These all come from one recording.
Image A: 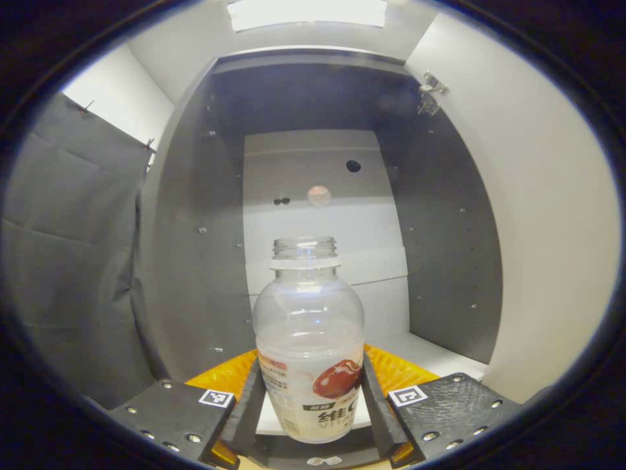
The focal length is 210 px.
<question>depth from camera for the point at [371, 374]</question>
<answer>88 mm.</answer>
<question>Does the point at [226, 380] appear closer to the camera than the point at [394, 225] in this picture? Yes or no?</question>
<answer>Yes.</answer>
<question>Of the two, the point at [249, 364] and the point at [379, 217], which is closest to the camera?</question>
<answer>The point at [249, 364].</answer>
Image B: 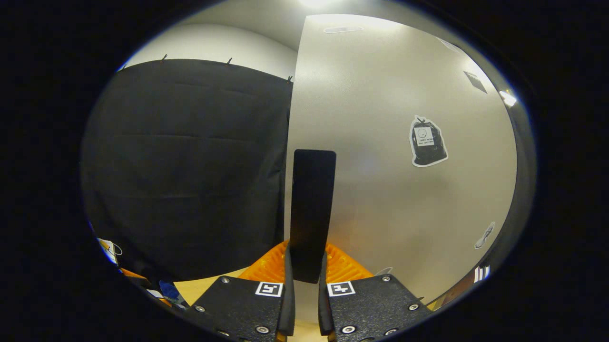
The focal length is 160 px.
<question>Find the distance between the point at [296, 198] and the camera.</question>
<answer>118 mm.</answer>
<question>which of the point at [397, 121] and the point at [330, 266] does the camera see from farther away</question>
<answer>The point at [397, 121].</answer>
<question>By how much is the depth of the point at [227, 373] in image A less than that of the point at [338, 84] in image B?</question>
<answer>55 mm.</answer>
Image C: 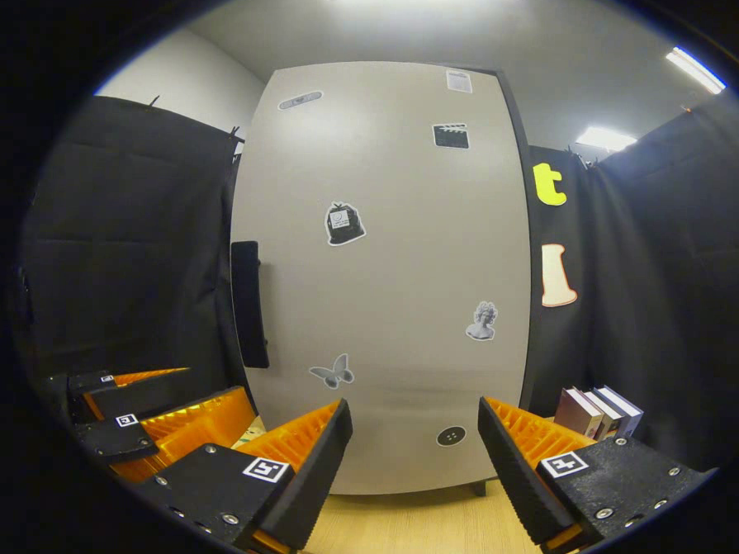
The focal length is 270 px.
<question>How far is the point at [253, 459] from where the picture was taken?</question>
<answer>67 mm.</answer>
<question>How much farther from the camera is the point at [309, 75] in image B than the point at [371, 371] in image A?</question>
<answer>69 mm.</answer>
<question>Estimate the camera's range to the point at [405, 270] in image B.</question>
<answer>110 mm.</answer>
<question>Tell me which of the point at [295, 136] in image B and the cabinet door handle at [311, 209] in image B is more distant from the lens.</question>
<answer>The point at [295, 136] in image B.</answer>
